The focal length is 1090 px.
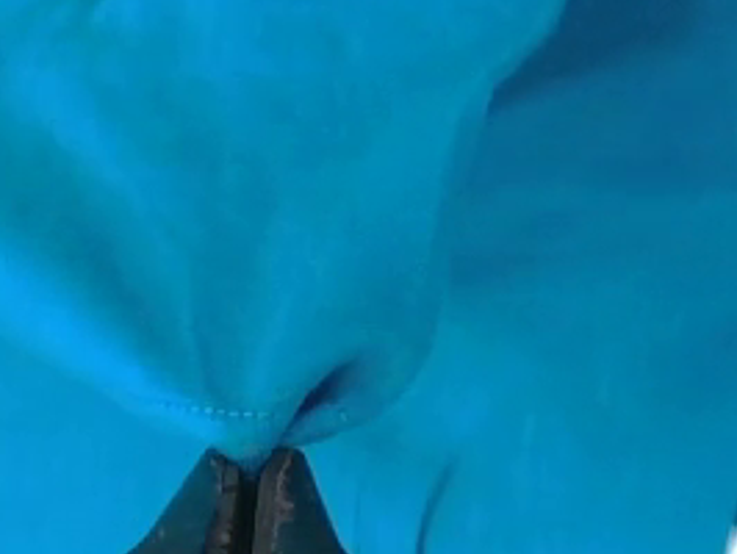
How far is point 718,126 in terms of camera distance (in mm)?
234

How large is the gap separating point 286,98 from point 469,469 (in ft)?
0.335

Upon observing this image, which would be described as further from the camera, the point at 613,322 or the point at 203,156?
the point at 613,322

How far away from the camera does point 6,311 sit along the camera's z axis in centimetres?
25.1

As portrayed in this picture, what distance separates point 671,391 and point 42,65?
0.161 m

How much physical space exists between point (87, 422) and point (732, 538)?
0.538 feet

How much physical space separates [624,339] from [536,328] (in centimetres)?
2.0

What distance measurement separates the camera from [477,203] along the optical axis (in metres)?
0.245

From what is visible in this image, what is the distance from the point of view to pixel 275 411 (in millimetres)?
145

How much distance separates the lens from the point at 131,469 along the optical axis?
287 mm

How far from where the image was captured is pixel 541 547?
263 millimetres

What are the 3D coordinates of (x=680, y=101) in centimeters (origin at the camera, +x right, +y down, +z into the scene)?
(6.4, -3.6, 23.3)

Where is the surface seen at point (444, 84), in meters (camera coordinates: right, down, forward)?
(0.015, -0.038, 0.218)

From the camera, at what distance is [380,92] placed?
0.218m

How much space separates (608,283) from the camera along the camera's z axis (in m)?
0.246

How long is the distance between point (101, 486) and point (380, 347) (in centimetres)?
16.0

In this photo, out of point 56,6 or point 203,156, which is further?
point 56,6

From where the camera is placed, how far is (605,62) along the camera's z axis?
0.763 ft

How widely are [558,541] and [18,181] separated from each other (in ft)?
0.499

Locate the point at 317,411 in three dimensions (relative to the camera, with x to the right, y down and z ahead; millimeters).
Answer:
(-7, 19, 150)
